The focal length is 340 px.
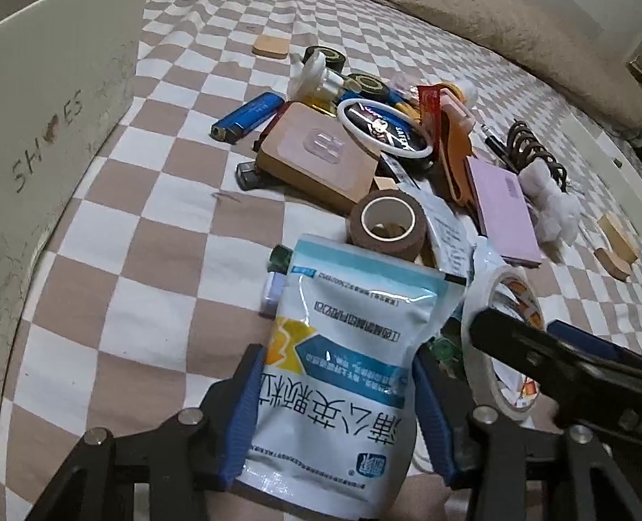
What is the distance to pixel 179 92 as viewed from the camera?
0.24 meters

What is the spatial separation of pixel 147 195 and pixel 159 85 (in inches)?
5.34

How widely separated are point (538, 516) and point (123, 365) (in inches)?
8.72

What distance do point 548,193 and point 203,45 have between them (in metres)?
0.39

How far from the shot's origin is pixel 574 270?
0.857 feet

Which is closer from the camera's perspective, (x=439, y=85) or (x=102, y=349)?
(x=102, y=349)

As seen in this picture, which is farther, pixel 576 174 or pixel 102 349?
pixel 576 174

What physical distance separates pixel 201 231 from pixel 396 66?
1.271ft

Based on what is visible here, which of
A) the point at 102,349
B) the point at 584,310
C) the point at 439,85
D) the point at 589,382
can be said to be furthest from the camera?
the point at 439,85

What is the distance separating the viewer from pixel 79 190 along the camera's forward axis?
15.5 cm

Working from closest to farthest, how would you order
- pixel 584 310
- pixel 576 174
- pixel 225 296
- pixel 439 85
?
pixel 225 296 → pixel 584 310 → pixel 439 85 → pixel 576 174

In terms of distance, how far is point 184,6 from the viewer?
350mm

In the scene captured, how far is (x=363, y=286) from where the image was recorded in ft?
0.37

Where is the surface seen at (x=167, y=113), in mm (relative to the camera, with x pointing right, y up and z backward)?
(-117, 112, -219)

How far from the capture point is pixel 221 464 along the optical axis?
63mm

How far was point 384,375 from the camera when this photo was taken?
0.10 meters

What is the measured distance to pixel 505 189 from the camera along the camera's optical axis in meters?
0.26

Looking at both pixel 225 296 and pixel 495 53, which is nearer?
pixel 225 296

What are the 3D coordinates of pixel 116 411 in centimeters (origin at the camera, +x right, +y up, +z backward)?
(-8.1, -5.9, -10.4)

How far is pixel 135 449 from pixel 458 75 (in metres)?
0.63

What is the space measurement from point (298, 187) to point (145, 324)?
12.2 centimetres

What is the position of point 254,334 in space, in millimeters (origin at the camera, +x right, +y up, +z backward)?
(-30, -33, -145)

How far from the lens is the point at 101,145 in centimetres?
18.0
